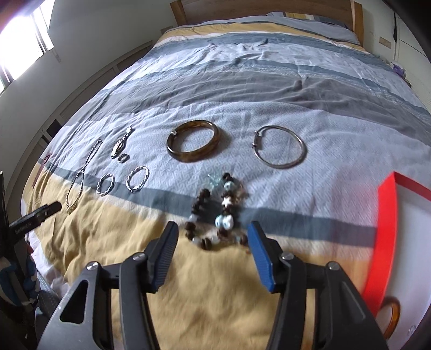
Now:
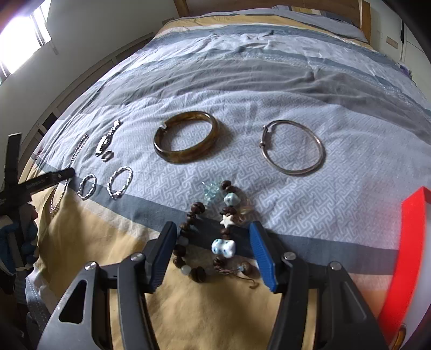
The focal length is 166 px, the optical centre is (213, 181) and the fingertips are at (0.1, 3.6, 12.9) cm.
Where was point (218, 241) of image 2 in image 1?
[220, 217]
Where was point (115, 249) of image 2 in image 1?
[136, 232]
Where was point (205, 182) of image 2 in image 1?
[210, 175]
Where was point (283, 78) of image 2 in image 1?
[273, 88]
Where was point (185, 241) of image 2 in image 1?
[195, 219]
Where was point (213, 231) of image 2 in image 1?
[216, 209]
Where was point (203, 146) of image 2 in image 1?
[207, 148]
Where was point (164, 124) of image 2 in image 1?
[175, 131]
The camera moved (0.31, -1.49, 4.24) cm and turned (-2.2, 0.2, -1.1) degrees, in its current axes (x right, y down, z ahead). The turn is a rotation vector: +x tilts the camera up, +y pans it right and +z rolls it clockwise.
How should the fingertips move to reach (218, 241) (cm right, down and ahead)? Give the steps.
Same point in image 1: (220, 217)
Lens distortion: small
Without the rotation = (220, 217) rotated by (2.2, -0.2, 1.1) degrees = (219, 210)
Parallax in y = 210 − 241 = -31 px
Pixels from centre = 210 − 181 = 29 px
Depth = (focal length × move down − pixels from centre × move ahead) ÷ parallax = (166 × (-1.49) − 29 × 4.24) ÷ (-31) = (-247.34 − 122.96) ÷ (-31) = -370.3 ÷ (-31) = 11.9 cm
Right of the camera ≈ 0.4 cm
Down from the camera ≈ 4.5 cm
From the fingertips = (right, down, depth) − fingertips = (0.4, 4.5, 11.9) − (0.1, 3.6, 12.9) = (0.3, 0.9, -1.0) cm
Would the fingertips close on that exact spot? yes
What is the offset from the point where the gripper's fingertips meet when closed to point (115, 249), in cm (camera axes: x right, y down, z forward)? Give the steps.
Same point in image 1: (136, 232)
Lens distortion: too large to triangulate
Depth by eye ≈ 12.7 cm
Right of the camera ≈ -9.2 cm
Down from the camera ≈ 6.4 cm
From the fingertips = (right, down, depth) − fingertips = (-9.2, 6.4, 12.7) − (0.1, 3.6, 12.9) = (-9.3, 2.8, -0.2) cm
Would the fingertips close on that exact spot? no
